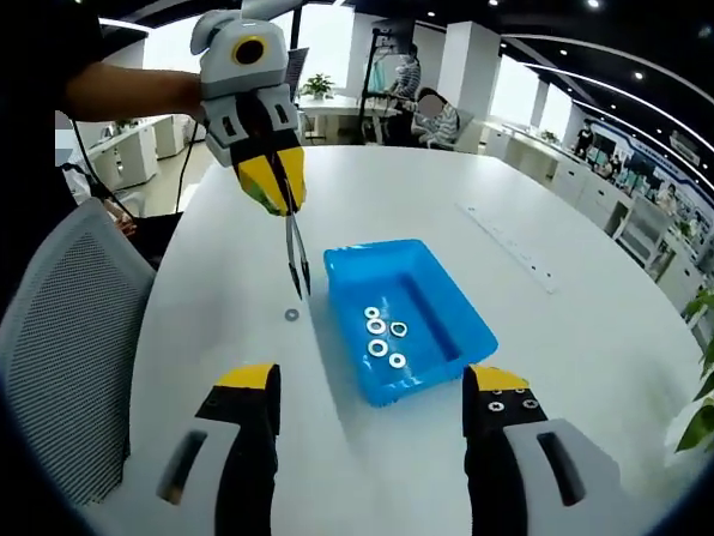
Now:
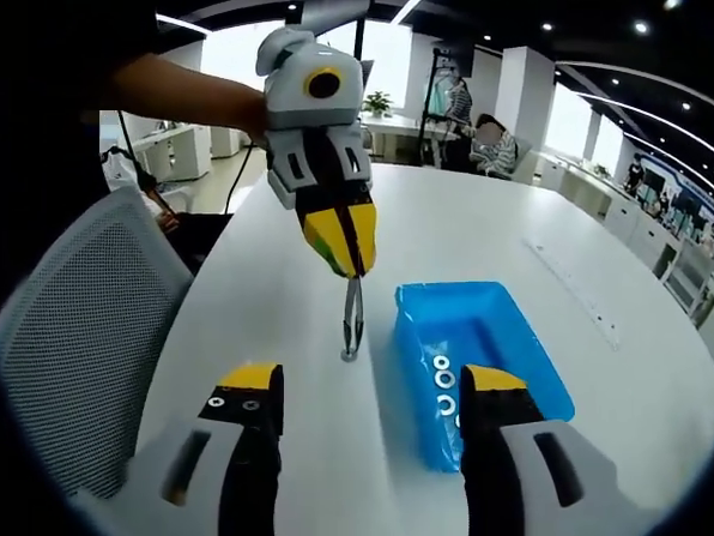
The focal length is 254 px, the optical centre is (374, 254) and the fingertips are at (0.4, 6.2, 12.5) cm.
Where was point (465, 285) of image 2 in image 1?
[387, 245]
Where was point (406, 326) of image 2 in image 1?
[337, 284]
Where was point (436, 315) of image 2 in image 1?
[365, 274]
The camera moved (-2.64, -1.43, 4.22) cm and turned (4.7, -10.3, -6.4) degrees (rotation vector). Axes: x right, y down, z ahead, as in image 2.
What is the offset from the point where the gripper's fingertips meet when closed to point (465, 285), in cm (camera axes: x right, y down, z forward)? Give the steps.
Match in image 1: (387, 245)
Lens distortion: too large to triangulate
Estimated depth ≈ 24.6 cm
Right of the camera ≈ 9.3 cm
Down from the camera ≈ 3.2 cm
Offset = (right, down, depth) − fingertips = (9.3, 3.2, 24.6) − (0.4, 6.2, 12.5) = (8.9, -3.0, 12.1) cm
Would closing now pinch that exact spot? no
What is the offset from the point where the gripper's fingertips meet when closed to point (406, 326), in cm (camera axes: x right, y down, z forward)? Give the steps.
Match in image 1: (337, 284)
Lens distortion: too large to triangulate
Estimated depth ≈ 20.5 cm
Right of the camera ≈ 2.7 cm
Down from the camera ≈ 6.1 cm
Offset = (right, down, depth) − fingertips = (2.7, 6.1, 20.5) − (0.4, 6.2, 12.5) = (2.3, -0.1, 8.0) cm
Would closing now pinch that exact spot? no
